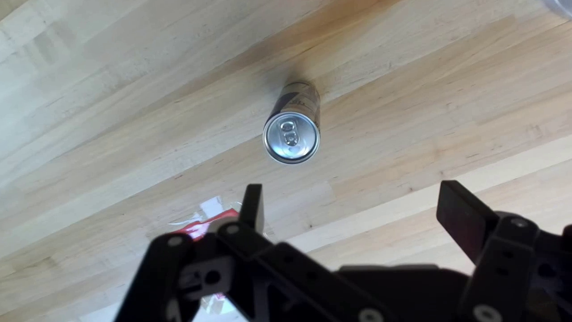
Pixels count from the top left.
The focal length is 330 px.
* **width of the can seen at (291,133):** 5 centimetres
